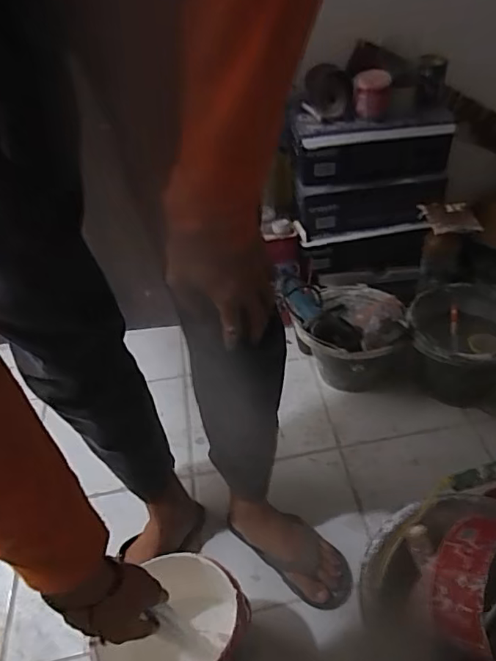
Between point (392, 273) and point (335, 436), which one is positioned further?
point (392, 273)

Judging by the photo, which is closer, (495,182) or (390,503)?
(390,503)

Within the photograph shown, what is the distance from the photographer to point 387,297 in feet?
3.68

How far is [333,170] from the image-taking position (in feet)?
3.78

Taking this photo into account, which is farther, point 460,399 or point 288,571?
point 460,399

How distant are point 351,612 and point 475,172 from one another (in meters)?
1.05

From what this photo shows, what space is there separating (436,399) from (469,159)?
0.58 meters

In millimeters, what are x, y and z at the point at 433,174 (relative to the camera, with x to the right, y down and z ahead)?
(436, -340, 1142)

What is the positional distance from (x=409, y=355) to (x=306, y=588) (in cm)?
59.6

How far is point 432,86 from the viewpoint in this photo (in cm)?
112.5

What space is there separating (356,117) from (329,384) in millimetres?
550

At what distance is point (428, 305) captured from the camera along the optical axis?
3.621 ft

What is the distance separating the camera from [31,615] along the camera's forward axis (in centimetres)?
80.3

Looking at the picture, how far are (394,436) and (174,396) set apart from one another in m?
0.55

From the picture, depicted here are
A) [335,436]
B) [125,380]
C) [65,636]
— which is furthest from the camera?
[335,436]

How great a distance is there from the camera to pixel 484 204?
1.21 m

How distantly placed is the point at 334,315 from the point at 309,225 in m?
0.24

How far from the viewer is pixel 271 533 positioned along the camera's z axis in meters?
0.77

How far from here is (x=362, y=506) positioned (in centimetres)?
85.3

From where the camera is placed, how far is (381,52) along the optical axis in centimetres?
115.1

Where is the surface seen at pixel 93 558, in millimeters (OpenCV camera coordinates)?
(-119, 187, 395)

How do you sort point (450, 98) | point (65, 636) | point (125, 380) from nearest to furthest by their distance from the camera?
point (125, 380), point (65, 636), point (450, 98)

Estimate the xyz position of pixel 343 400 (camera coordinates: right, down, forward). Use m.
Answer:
(0.223, 0.159, 1.050)
